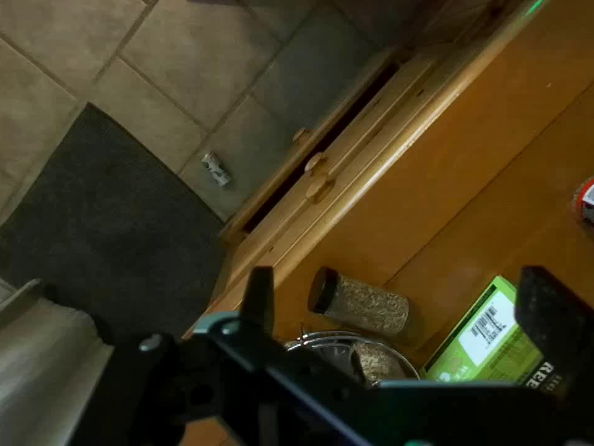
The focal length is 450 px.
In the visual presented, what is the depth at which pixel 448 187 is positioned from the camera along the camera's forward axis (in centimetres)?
42.0

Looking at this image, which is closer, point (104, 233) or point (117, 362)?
point (117, 362)

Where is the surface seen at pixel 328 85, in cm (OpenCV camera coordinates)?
(8.9, -38.0, 125.9)

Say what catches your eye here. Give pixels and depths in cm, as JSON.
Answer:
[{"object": "fallen spice jar", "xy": [367, 303], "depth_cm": 41.9}]

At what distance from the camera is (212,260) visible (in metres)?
1.422

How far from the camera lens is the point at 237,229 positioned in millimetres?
1241

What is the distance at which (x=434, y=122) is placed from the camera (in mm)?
399

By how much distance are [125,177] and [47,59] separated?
0.359 metres

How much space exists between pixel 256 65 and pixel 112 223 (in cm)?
63.3

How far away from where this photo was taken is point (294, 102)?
4.187ft

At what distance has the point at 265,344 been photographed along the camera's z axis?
0.353 ft

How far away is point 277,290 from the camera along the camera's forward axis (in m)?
0.451

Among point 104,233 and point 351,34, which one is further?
point 104,233

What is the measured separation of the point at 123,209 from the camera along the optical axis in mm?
1369

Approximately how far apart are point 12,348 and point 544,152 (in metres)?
1.282

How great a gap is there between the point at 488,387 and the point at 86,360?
4.716ft

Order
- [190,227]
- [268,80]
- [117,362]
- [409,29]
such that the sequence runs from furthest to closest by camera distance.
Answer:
1. [190,227]
2. [268,80]
3. [409,29]
4. [117,362]

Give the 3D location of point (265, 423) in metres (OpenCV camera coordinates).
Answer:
(-0.007, 0.043, 0.097)
